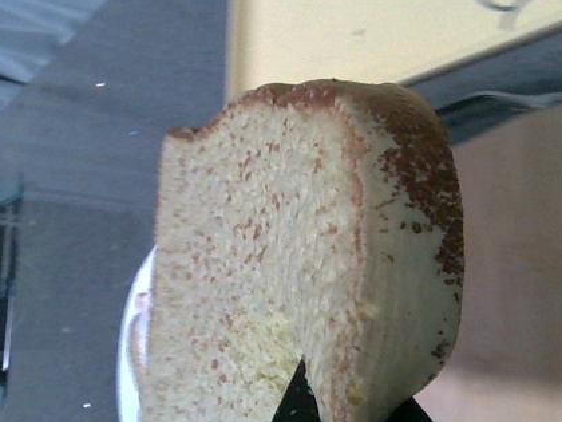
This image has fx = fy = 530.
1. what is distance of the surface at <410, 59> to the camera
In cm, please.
26.0
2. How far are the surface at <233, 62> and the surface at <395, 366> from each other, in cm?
32.0
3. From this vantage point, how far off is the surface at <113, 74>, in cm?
58.9
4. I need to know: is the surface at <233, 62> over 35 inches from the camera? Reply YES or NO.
NO
